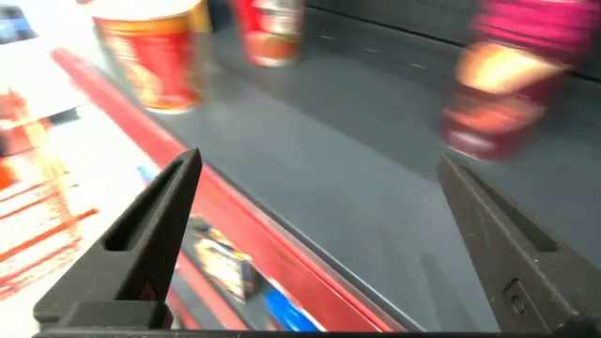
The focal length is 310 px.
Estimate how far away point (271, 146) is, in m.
0.335
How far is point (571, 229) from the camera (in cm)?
26.0
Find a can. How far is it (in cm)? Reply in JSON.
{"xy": [269, 18], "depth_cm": 43.3}
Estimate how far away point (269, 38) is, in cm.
45.2
